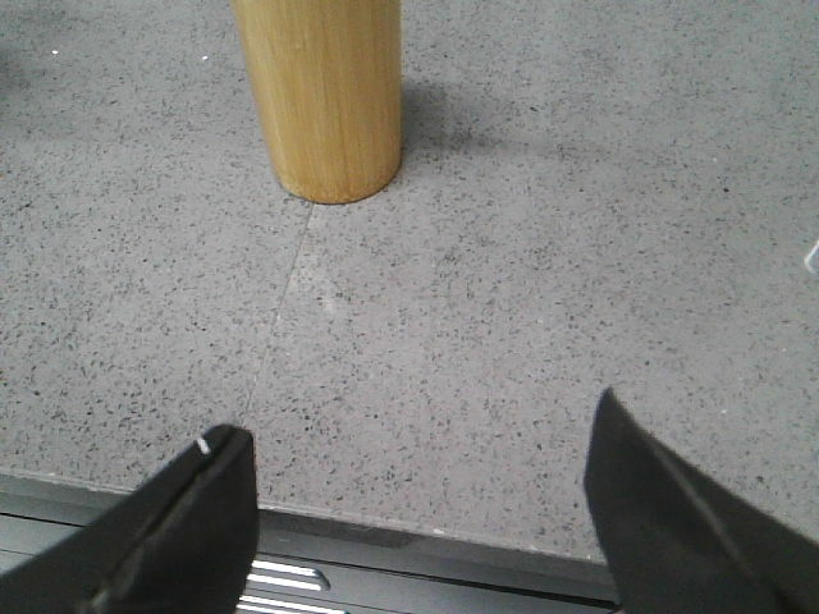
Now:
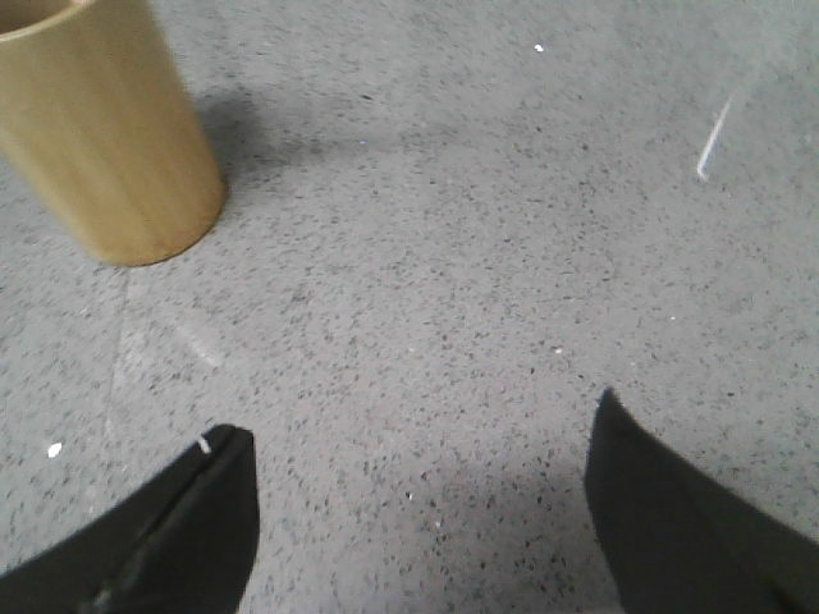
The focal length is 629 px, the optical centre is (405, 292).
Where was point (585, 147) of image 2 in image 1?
[726, 190]
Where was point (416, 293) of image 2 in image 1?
[552, 277]
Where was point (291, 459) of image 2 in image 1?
[423, 383]
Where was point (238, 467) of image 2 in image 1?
on the gripper
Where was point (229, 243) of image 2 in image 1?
[398, 202]
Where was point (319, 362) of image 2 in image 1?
[459, 312]
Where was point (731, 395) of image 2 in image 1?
out of view
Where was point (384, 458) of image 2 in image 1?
[503, 401]
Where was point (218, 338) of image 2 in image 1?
[377, 273]
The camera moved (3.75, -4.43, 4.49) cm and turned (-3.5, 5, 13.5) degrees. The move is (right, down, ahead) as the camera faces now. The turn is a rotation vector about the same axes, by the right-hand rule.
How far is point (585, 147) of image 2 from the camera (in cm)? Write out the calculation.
Match in image 1: (726, 190)
Lens distortion: small
Corrected for the turn = (726, 190) rotated by (3.5, -5, -13.5) degrees = (628, 90)
Shift in y = 90 - 147 = -57 px
Pixels from centre = 90 - 292 = -202 px
Depth = (focal length · move down - pixels from centre · move ahead) / shift = (629 · (-4.43) - (-202) · 4.49) / (-57) = (-2786.47 - (-906.98)) / (-57) = -1879.49 / (-57) = 33.0 cm
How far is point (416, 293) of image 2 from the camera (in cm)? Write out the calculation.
Match in image 1: (552, 277)
Lens distortion: small
Corrected for the turn = (552, 277) rotated by (3.5, -5, -13.5) degrees = (484, 212)
Shift in y = 212 - 293 = -81 px
Pixels from centre = 212 - 292 = -80 px
Depth = (focal length · move down - pixels from centre · move ahead) / shift = (629 · (-4.43) - (-80) · 4.49) / (-81) = (-2786.47 - (-359.2)) / (-81) = -2427.27 / (-81) = 30.0 cm
